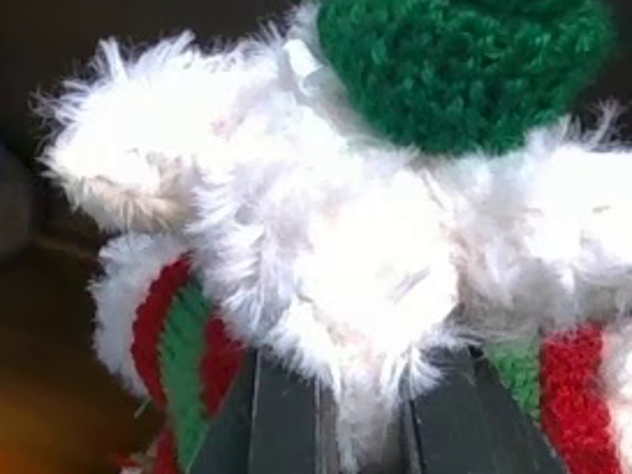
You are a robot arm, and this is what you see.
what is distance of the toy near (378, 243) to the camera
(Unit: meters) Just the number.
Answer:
0.097
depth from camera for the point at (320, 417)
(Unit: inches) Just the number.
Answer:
3.3
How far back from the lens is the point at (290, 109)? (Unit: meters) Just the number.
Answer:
0.107
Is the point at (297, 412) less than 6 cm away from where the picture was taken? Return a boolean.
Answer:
False
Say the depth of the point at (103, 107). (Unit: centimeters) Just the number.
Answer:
11.6
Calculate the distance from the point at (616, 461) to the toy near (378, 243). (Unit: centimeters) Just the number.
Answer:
3.9
